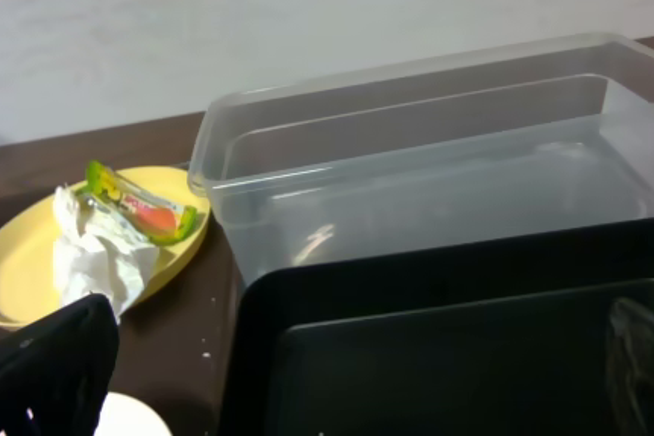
After spinning the image a half circle, would the yellow plate located at <11, 296> lie left or right of centre? Return JSON.
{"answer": "right"}

If you cut the photo in half but wanted to keep the part of the yellow plate located at <11, 296>, which half would you throw away, right or left? Return JSON.
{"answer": "right"}

